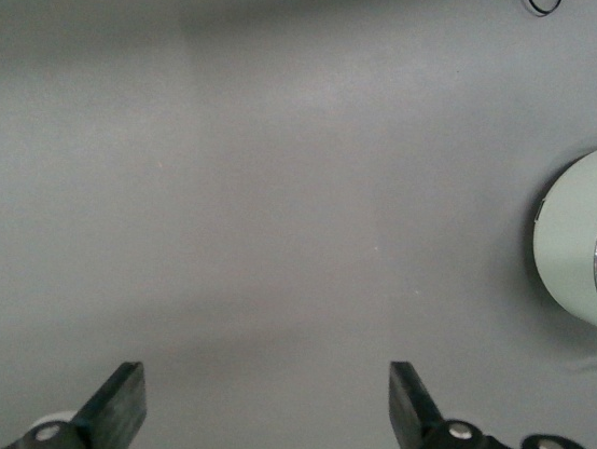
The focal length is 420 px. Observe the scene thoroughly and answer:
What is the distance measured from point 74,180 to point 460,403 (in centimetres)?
62.7

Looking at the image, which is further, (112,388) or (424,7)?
(424,7)

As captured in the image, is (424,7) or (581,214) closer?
(581,214)

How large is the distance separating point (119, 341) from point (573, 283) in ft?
1.937

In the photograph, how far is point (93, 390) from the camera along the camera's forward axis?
581mm

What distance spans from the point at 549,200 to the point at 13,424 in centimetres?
80.9

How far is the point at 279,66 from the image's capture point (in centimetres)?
53.0

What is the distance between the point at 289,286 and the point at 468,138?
0.310 metres

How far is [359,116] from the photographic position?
0.545m

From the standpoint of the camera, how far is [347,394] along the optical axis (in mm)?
605

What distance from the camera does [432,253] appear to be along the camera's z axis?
1.898ft

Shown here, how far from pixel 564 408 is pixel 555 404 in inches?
0.62

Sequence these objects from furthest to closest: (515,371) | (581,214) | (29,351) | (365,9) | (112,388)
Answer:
(515,371), (29,351), (365,9), (581,214), (112,388)

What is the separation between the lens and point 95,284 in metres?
0.560

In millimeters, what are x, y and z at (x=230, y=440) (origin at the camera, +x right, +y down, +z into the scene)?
(-101, 319, 606)

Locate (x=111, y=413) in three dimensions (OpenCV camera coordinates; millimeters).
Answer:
(-56, 57, 122)

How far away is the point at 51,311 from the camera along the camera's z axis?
0.562 meters

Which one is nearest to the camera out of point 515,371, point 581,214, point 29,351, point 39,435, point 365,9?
point 39,435

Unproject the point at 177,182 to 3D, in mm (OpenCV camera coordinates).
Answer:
(-160, -55, 545)

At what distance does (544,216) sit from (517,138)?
10.8cm

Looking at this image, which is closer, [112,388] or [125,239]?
[112,388]

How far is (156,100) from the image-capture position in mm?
528

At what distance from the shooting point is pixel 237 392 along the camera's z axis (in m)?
0.595
